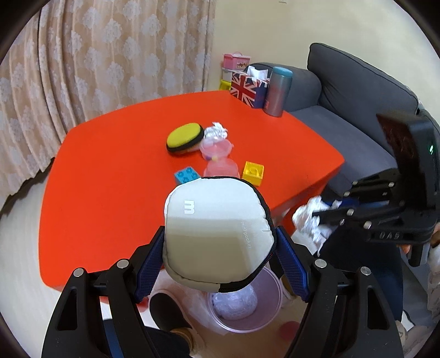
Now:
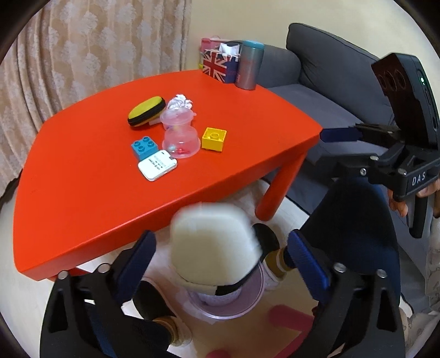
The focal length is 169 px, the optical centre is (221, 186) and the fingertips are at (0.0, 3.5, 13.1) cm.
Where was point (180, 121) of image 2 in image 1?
[220, 153]
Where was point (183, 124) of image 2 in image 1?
[223, 156]
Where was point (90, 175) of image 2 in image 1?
[132, 201]
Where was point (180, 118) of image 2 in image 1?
[220, 149]
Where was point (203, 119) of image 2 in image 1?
[236, 148]
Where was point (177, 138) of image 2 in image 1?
[219, 171]
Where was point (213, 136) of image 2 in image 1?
[252, 171]
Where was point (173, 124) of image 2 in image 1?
[213, 155]
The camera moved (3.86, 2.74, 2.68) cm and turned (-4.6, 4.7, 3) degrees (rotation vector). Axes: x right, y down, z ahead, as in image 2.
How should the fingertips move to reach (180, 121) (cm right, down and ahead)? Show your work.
Match in image 1: (220, 153)
Lens distortion: too large to triangulate
Estimated depth ≈ 26.1 cm
Right of the camera ≈ -6.8 cm
Down from the camera ≈ -10.9 cm
Offset = (right, down, depth) - fingertips = (-6.8, -10.9, 26.1) - (0.0, 3.5, 13.1) = (-6.8, -14.4, 13.0) cm
Between the fingers? no
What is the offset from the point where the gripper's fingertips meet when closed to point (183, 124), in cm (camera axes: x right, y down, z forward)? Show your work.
Match in image 1: (223, 156)
Lens distortion: too large to triangulate
Estimated depth ≈ 26.0 cm
Right of the camera ≈ -6.3 cm
Down from the camera ≈ -10.3 cm
Offset = (right, down, depth) - fingertips = (-6.3, -10.3, 26.0) - (0.0, 3.5, 13.1) = (-6.3, -13.8, 12.9) cm
Between the fingers? no
